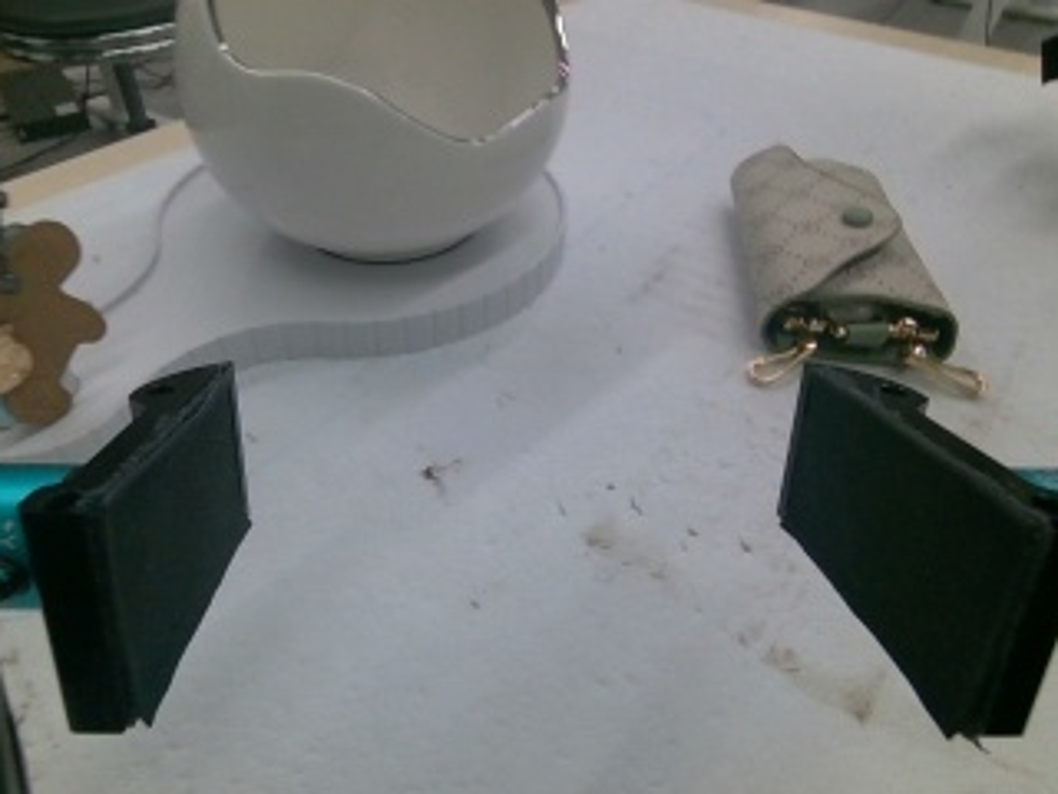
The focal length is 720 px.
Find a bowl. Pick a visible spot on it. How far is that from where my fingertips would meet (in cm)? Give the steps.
Where the fingertips would meet: at (511, 444), depth: about 11.4 cm
Bowl: at (375, 107), depth: about 19.8 cm
Ahead = object depth - fingertip depth = 19.8 - 11.4 = 8.4 cm
Right of the fingertips: about -3.0 cm
Down from the fingertips: about -8.8 cm
Straight-line distance = sqrt(ahead^2 + right^2 + down^2) = sqrt(8.4^2 + (-3.0)^2 + (-8.8)^2) = 12.5 cm
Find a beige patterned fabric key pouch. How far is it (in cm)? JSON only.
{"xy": [851, 306], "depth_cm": 23.8}
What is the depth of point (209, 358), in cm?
23.4
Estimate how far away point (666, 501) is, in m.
0.202
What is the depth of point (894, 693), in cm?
16.2
